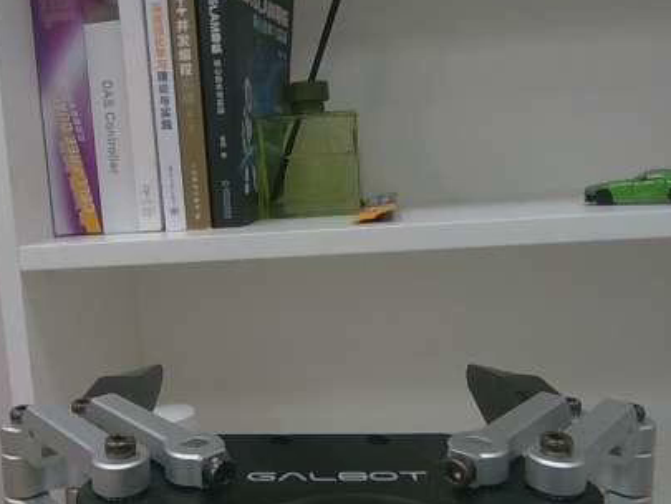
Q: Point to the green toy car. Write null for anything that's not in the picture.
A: column 646, row 184
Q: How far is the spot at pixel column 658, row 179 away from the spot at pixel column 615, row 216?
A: 66 mm
